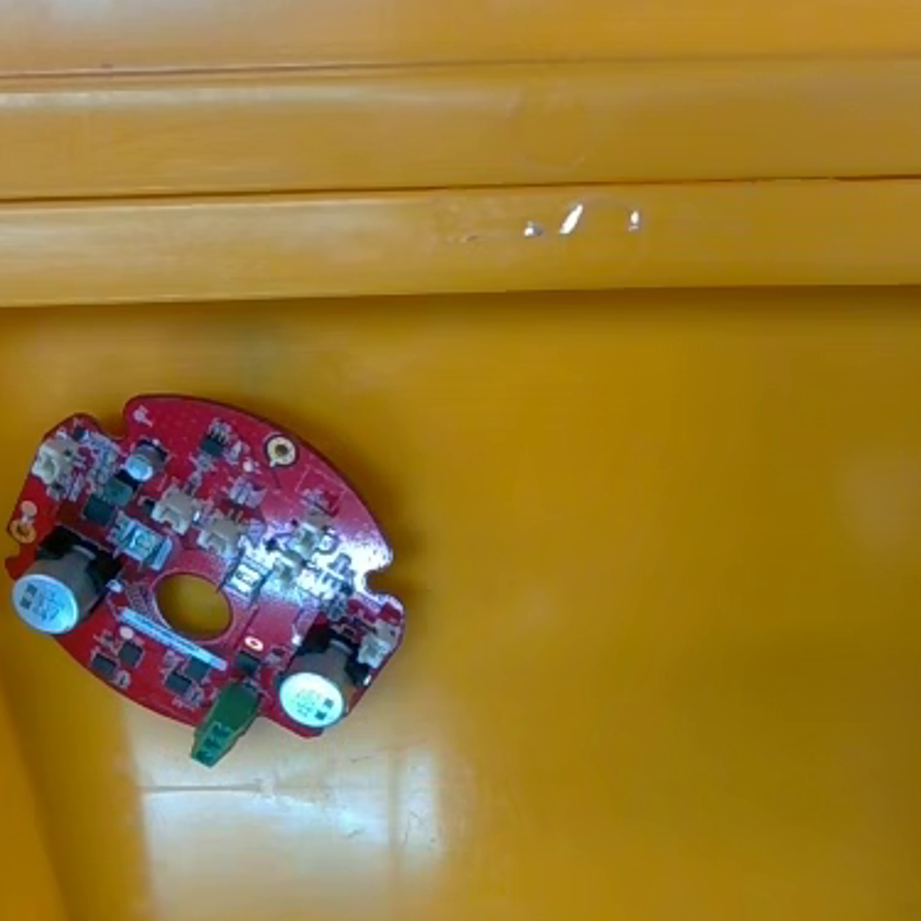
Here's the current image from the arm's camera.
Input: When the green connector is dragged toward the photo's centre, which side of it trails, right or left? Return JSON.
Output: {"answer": "left"}
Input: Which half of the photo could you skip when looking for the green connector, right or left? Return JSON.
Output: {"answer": "right"}
